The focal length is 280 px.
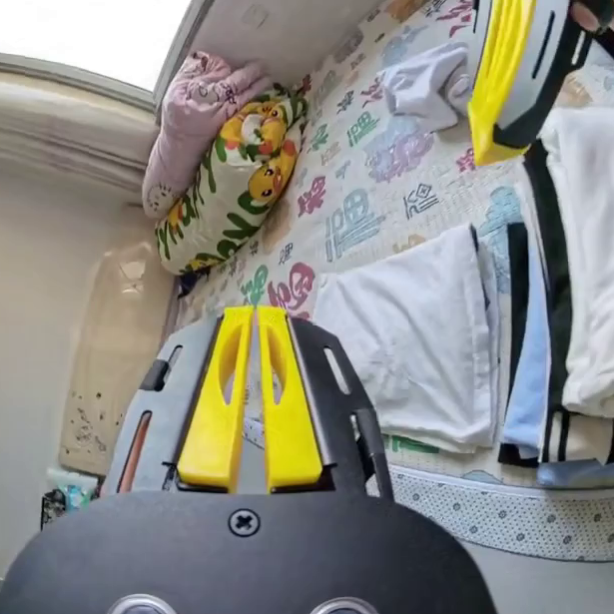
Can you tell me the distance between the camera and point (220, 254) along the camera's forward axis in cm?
130.7

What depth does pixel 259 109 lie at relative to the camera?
3.194 feet

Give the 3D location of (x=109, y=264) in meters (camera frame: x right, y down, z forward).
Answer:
(-1.587, -0.353, 1.880)

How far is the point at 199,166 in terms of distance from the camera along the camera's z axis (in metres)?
1.078

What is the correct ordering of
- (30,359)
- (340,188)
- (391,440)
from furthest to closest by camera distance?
(30,359)
(340,188)
(391,440)

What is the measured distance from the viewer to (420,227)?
20.05 inches

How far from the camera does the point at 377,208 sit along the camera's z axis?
610 mm

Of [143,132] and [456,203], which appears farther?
[143,132]

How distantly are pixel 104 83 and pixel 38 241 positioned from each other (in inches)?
53.05

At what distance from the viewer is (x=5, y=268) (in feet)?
4.304

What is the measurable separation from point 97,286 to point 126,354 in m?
0.614

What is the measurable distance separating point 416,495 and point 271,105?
4.460 feet

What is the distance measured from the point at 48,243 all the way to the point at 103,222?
0.513 metres

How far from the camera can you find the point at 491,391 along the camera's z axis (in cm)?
32.3

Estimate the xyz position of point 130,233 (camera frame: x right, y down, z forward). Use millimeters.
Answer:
(-1477, -636, 2008)

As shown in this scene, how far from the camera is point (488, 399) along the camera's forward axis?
1.065 ft

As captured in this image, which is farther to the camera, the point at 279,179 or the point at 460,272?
the point at 279,179

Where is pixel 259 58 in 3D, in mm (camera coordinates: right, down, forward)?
(-167, -1183, 1008)

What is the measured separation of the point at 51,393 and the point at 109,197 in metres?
1.692

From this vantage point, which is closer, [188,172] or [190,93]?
[190,93]

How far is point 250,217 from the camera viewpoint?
1.059 meters

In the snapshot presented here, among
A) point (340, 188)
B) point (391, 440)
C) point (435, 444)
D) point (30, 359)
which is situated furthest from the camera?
point (30, 359)

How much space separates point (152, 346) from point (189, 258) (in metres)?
0.943
